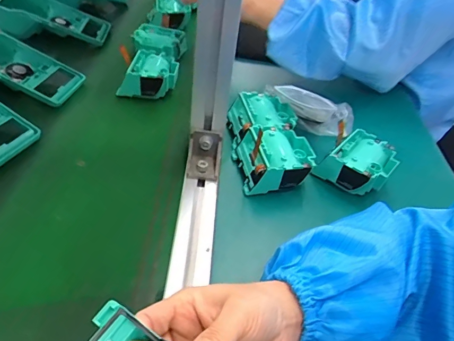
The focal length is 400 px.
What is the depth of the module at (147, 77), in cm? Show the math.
Edges: (115, 94), (179, 63)
Actual span ≈ 10.0 cm
Apparent span = √((179 - 115)² + (94 - 63)²) = 71 px
Depth = focal length · actual span / apparent span = 400 · 10.0 / 71 = 56.3 cm
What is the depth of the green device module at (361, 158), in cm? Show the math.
Edges: (338, 187), (385, 141)
Actual span ≈ 7.7 cm
Apparent span = √((385 - 338)² + (187 - 141)²) = 66 px
Depth = focal length · actual span / apparent span = 400 · 7.7 / 66 = 46.7 cm
